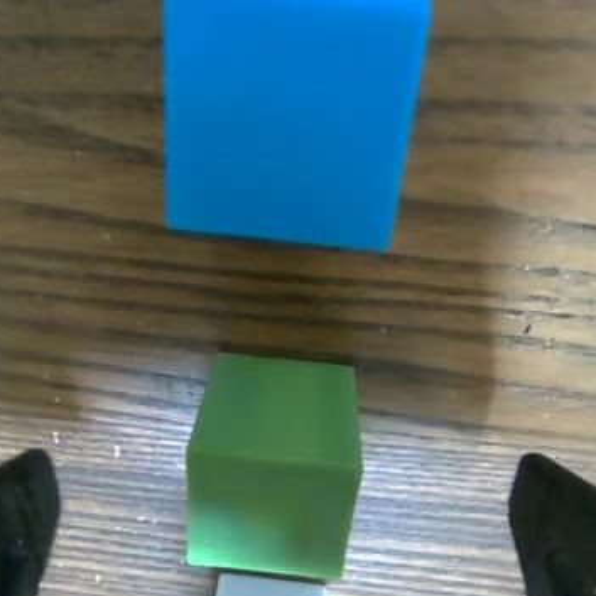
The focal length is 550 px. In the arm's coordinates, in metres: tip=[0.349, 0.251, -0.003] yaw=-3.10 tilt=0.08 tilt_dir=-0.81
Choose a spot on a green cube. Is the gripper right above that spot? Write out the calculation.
Green cube: pixel (270, 487)
Going straight down, the gripper lands at: (284, 479)
Offset right in the picture: about -0.001 m
Offset up in the picture: about 0.011 m
Picture right, in the arm's axes = (cos(yaw), sin(yaw)) = (cos(-3.10), sin(-3.10)) = (-0.999, -0.042)
Picture up, in the arm's axes = (-sin(yaw), cos(yaw)) = (0.042, -0.999)
Move = offset right * picture right + offset up * picture up = -0.001 * (-0.999, -0.042) + 0.011 * (0.042, -0.999) = (0.001, -0.011) m
New position = tip + move = (0.349, 0.251) + (0.001, -0.011) = (0.350, 0.240) m
Length of the move = sqrt(0.001^2 + (-0.011)^2) = 0.011 m
Lined up (within 0.02 m)? 0.011 < 0.02, so yes
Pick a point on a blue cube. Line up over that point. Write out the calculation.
Blue cube: pixel (294, 112)
Going straight down, the gripper lands at: (284, 479)
Offset right in the picture: about 0.001 m
Offset up in the picture: about 0.064 m
Picture right, in the arm's axes = (cos(yaw), sin(yaw)) = (cos(-3.10), sin(-3.10)) = (-0.999, -0.042)
Picture up, in the arm's axes = (-sin(yaw), cos(yaw)) = (0.042, -0.999)
Move = offset right * picture right + offset up * picture up = 0.001 * (-0.999, -0.042) + 0.064 * (0.042, -0.999) = (0.002, -0.064) m
New position = tip + move = (0.349, 0.251) + (0.002, -0.064) = (0.351, 0.187) m
Length of the move = sqrt(0.002^2 + (-0.064)^2) = 0.064 m
Lined up to begin with (within 0.02 m)? 0.064 >= 0.02, so no
